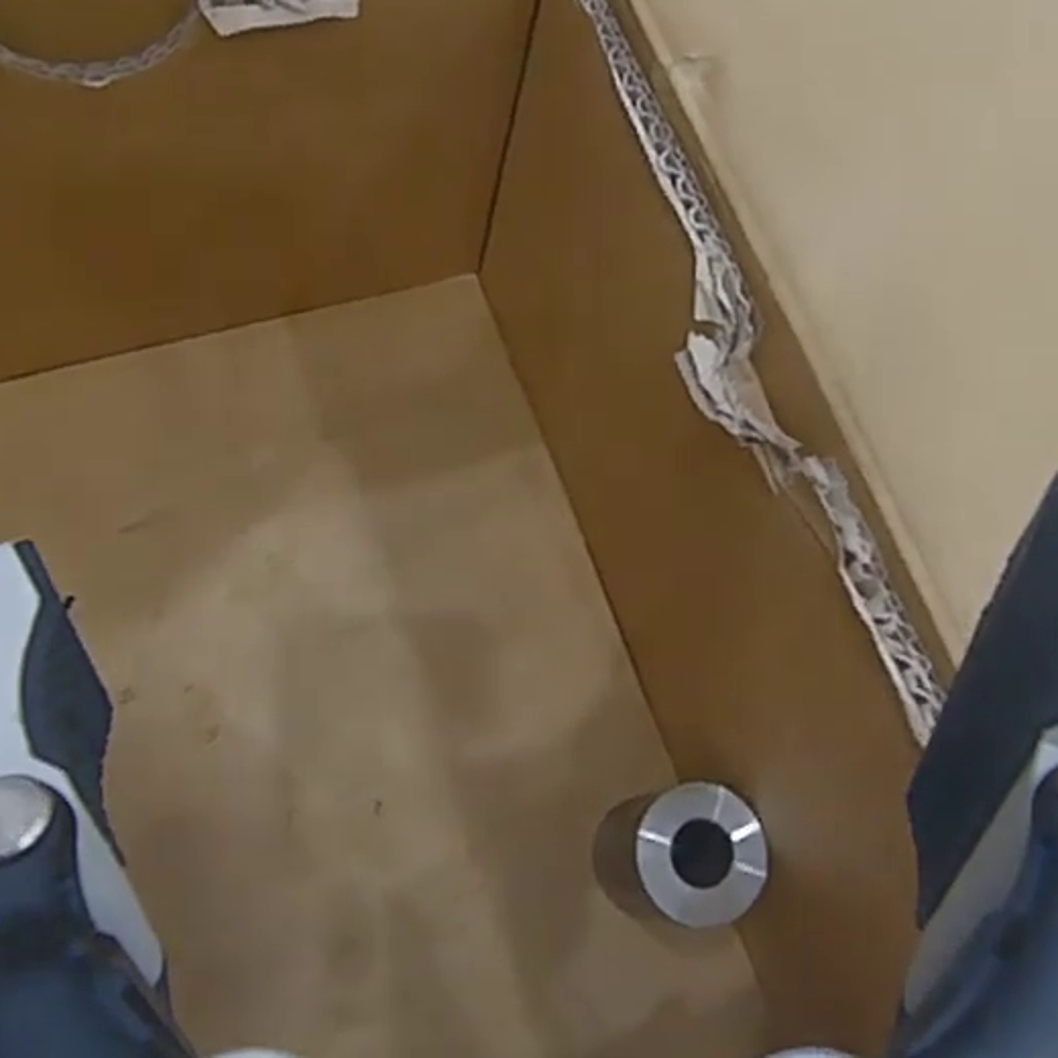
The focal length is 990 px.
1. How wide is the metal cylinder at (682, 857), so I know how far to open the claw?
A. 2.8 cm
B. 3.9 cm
B. 3.9 cm
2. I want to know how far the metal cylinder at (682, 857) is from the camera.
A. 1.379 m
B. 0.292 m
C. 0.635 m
B. 0.292 m
